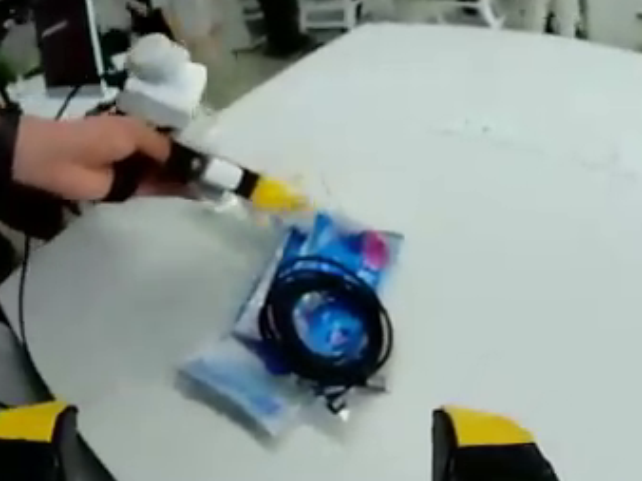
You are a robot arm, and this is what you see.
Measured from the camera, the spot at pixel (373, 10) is 2870 mm away.
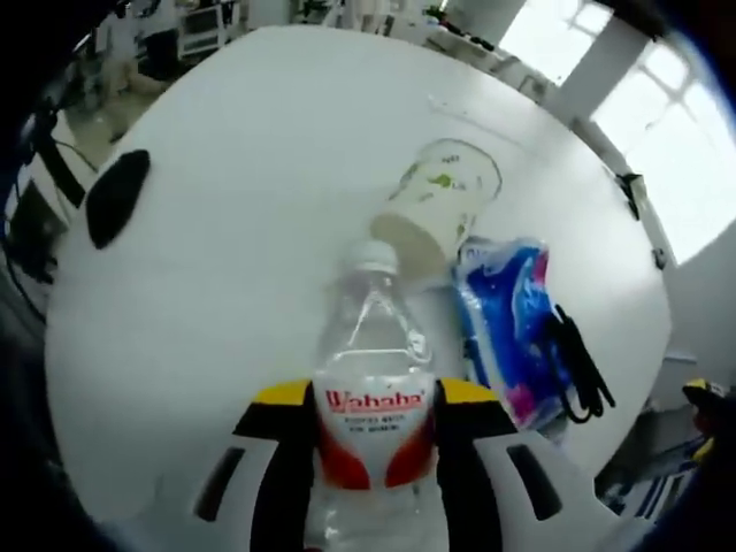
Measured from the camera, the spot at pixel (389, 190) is 200 mm away.
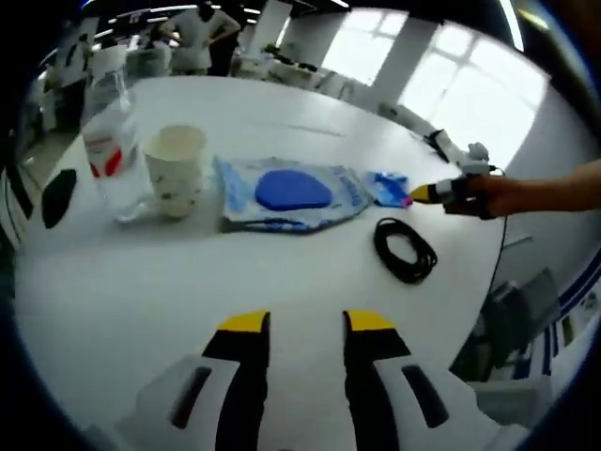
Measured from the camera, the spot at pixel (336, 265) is 223 mm away.
